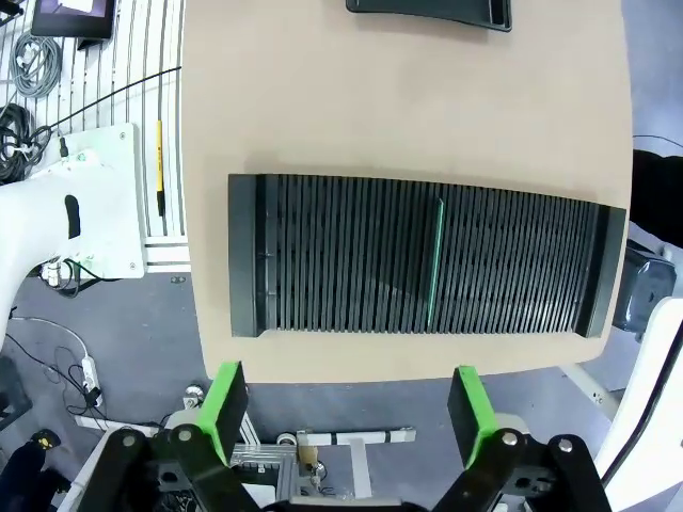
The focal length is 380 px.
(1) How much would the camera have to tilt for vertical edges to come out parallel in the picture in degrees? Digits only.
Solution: 76
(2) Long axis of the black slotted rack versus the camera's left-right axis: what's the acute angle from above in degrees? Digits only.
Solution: 3
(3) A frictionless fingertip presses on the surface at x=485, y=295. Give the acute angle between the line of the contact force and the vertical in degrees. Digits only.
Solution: 1
